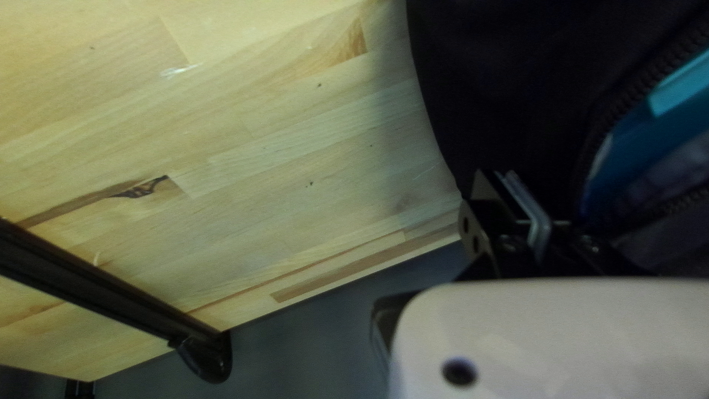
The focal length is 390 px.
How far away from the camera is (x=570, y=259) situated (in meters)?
0.115

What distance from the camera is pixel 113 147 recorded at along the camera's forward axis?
209 mm

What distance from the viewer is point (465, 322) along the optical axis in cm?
8.0

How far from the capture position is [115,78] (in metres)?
0.181

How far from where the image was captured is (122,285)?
0.988 ft

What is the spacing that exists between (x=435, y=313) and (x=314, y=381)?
493 millimetres

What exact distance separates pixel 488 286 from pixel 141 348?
42.1 centimetres

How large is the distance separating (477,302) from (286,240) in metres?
0.257

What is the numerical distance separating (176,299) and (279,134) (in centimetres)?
20.5

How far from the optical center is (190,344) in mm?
370

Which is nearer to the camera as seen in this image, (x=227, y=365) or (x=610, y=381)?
(x=610, y=381)

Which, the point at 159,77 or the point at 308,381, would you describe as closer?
the point at 159,77

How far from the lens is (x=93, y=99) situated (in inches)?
7.30

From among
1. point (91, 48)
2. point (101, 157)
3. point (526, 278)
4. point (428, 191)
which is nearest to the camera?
point (526, 278)

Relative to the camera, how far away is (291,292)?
0.408 m

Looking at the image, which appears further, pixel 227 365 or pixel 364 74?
pixel 227 365

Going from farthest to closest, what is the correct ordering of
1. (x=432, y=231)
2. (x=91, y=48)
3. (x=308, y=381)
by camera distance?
1. (x=308, y=381)
2. (x=432, y=231)
3. (x=91, y=48)

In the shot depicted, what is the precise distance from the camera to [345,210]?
322 millimetres

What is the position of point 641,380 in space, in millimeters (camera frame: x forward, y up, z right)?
(62, -30, 47)

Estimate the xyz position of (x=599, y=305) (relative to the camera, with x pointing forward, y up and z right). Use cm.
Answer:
(8.1, -2.4, 5.3)

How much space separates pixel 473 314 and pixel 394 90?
0.589 ft

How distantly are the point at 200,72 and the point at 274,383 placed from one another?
18.22 inches

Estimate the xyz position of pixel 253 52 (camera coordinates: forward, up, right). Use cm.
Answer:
(19.1, 7.0, -4.6)
